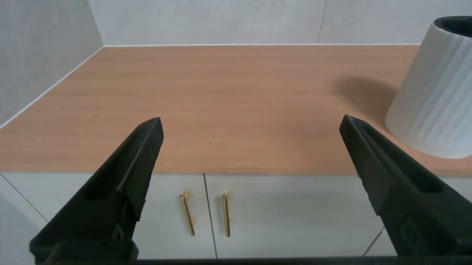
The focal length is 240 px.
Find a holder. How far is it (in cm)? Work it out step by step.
Pixel: (435, 88)
Edge pixels: (428, 29), (428, 154)
Span in the image = 154 - 29 = 125 px
Real span ~ 21.2 cm
Distance from the camera = focal length * real span / span in the image = 240 * 21.2 / 125 = 40.7 cm
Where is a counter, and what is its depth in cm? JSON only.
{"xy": [236, 103], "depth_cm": 56.1}
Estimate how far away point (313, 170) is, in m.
0.40
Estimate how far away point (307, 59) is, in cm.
77.9
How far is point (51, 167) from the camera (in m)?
0.41
